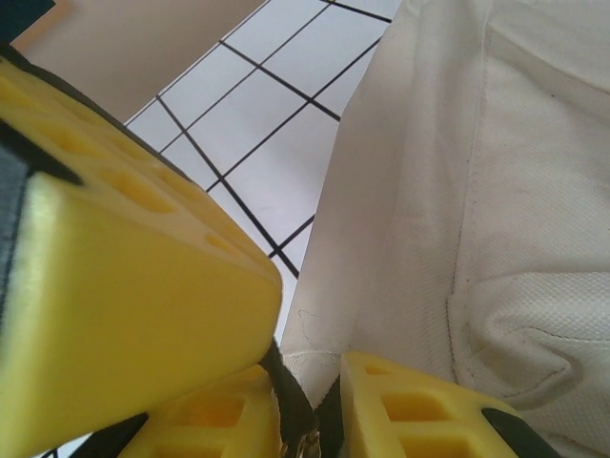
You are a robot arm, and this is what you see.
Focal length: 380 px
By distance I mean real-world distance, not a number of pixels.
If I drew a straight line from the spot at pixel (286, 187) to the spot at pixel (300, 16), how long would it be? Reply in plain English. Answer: I'd say 0.227 m.
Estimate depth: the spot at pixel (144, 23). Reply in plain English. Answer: Depth: 0.457 m.
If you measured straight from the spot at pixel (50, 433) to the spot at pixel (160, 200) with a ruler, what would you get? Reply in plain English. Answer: roughly 0.034 m
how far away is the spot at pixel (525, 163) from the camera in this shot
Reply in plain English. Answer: Roughly 0.131 m.
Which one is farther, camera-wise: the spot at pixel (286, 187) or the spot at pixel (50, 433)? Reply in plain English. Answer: The spot at pixel (286, 187) is farther.
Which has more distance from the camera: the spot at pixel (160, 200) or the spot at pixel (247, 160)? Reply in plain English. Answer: The spot at pixel (247, 160), it's more distant.
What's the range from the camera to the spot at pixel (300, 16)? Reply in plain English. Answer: It's about 0.395 m away.
